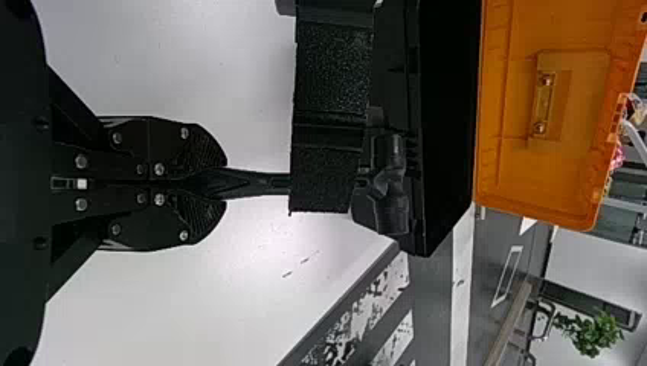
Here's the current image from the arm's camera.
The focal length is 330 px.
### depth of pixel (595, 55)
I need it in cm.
42.7 centimetres, roughly.

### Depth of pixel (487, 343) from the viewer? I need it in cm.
About 547.4 centimetres from the camera.

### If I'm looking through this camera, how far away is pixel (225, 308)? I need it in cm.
That's 42.0 centimetres.

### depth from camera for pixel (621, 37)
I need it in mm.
The camera is 403 millimetres from pixel (621, 37).

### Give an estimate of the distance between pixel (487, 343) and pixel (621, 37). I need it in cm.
approx 626.6 centimetres

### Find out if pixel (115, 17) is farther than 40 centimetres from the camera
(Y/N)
N

